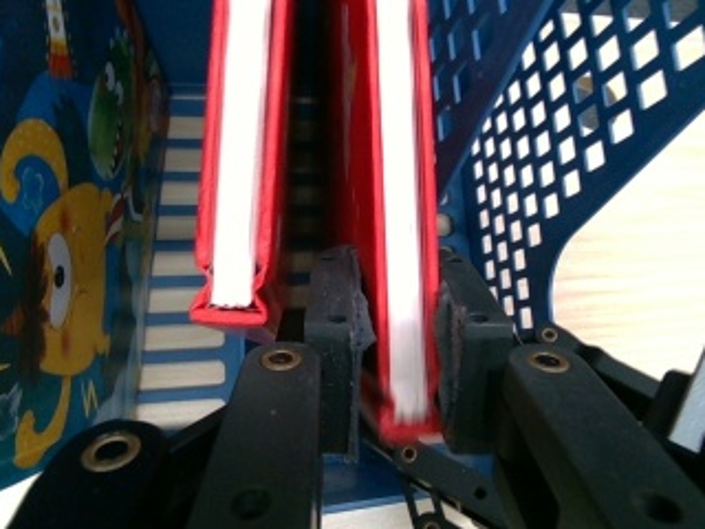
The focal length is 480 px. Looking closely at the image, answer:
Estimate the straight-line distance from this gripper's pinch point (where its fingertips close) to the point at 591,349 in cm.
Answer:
8.3

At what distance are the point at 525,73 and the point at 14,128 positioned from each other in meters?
0.252

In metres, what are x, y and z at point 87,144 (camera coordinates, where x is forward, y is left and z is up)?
(0.196, 0.110, 0.050)

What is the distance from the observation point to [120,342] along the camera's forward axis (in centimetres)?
25.3

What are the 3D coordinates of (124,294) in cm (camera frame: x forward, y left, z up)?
(25.3, 12.2, -1.6)

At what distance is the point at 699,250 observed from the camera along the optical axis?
1.305 feet

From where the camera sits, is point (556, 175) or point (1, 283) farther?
point (556, 175)

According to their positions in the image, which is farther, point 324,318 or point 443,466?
point 443,466

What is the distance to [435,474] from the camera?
0.151 metres

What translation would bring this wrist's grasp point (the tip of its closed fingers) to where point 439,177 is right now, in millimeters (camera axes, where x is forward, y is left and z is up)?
(83, -27, 43)

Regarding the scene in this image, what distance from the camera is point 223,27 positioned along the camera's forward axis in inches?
2.51

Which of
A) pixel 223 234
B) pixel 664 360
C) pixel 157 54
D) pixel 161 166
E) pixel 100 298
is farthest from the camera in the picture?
pixel 664 360

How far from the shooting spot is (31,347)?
0.529 ft

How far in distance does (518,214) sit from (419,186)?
21.5 centimetres

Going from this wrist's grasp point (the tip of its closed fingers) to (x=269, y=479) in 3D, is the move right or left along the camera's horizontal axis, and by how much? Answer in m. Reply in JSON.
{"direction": "left", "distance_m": 0.017}

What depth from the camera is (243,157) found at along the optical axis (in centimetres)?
6.1

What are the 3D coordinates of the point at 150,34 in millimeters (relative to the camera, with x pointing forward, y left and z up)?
(267, 114, 130)

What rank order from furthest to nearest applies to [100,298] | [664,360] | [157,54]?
[664,360]
[157,54]
[100,298]

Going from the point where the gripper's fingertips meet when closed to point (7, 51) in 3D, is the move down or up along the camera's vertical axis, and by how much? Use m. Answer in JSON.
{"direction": "up", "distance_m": 0.070}

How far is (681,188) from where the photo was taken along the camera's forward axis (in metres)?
0.405

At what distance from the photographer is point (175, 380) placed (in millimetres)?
298

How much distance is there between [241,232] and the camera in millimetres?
63

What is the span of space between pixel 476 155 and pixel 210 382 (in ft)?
0.773

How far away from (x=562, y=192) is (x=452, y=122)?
0.095 m

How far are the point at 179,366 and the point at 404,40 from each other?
0.260m

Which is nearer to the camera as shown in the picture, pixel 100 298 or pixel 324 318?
pixel 324 318

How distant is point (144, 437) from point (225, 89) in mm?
46
